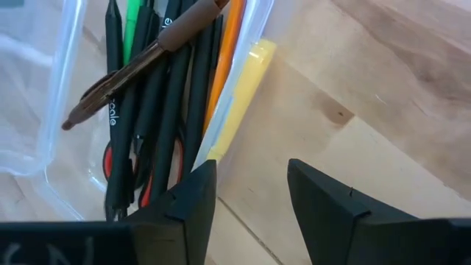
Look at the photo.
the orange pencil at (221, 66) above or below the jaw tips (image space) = above
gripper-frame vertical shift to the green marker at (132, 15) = 2.8 inches up
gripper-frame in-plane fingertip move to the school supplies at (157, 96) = 2.2 inches left, then 1.0 inches up
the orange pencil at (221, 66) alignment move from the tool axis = 0.7 inches left, then 1.7 inches up
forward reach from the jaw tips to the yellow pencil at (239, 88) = 1.3 inches
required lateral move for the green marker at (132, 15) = left
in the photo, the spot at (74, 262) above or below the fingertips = below
